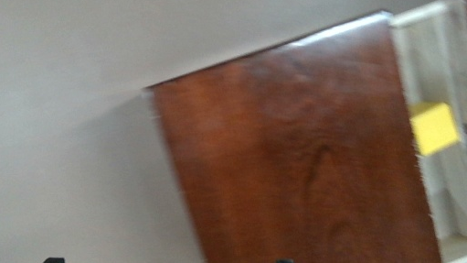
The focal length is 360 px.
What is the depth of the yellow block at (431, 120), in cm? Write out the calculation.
Real size ≈ 6.0 cm
Opposite edges: (426, 102), (440, 149)
Size in pixels = √((440 − 426)² + (149 − 102)²) = 49 px
Distance = focal length × real size / size in pixels = 360 × 6.0 / 49 = 44.1 cm
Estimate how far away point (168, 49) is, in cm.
55.5
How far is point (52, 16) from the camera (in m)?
0.536
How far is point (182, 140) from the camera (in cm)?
36.3
